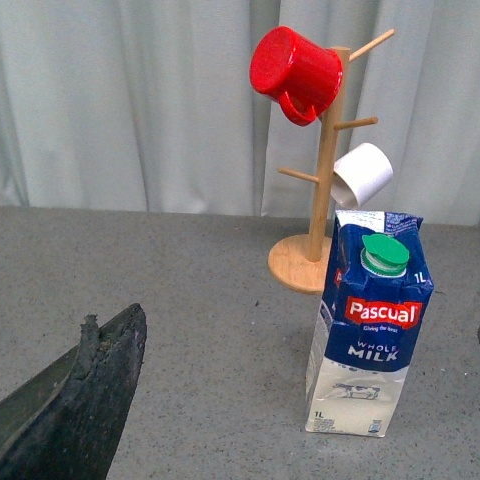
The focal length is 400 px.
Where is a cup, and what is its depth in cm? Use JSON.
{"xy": [363, 172], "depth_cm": 50.4}
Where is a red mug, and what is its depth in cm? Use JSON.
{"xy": [296, 72], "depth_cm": 37.8}
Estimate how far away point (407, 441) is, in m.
0.370
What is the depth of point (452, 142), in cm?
63.4
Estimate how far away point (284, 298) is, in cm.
52.7
